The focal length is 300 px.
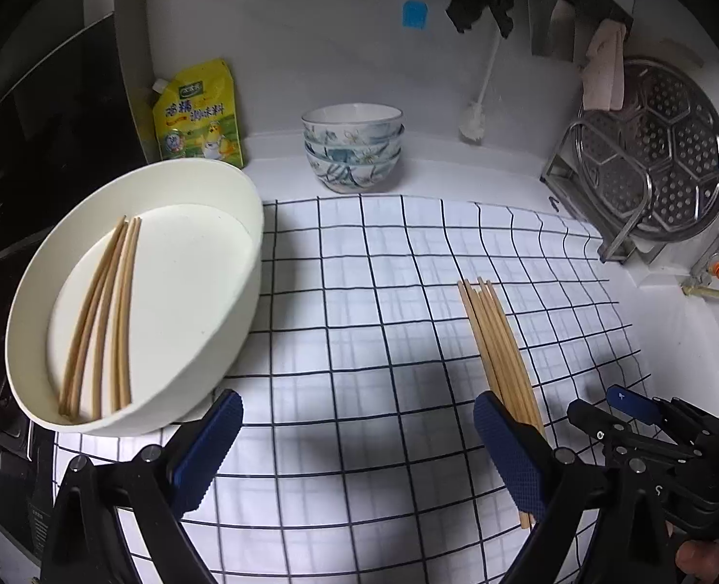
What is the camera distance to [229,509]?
149 mm

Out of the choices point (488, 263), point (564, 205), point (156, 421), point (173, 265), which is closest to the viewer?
point (156, 421)

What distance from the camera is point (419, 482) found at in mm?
176

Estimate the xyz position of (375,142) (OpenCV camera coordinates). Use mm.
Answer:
(16, -159, 283)

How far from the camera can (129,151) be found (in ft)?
0.88

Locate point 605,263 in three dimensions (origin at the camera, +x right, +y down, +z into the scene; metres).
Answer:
(0.398, -0.055, 0.355)

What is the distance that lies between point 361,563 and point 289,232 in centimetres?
30.7

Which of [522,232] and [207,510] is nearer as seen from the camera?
[207,510]

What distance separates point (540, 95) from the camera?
1.141 feet

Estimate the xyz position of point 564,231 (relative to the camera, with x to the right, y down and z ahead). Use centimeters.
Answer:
(28.1, -8.8, 33.0)

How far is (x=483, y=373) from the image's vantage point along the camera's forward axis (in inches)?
9.15

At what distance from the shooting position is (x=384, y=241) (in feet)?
1.01

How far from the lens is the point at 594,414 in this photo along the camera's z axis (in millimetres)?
131

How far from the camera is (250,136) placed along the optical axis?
1.238 feet

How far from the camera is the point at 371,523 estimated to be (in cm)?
15.6

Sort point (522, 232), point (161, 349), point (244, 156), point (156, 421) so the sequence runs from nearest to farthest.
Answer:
point (156, 421)
point (161, 349)
point (522, 232)
point (244, 156)

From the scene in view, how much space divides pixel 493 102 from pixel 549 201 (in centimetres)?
20.0

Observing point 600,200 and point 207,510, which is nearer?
point 207,510

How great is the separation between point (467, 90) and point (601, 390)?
1.452ft

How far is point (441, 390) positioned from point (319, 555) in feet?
0.52

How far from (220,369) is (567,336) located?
0.33 m

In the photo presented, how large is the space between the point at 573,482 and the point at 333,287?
0.24 metres

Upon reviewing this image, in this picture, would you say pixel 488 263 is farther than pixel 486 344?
Yes
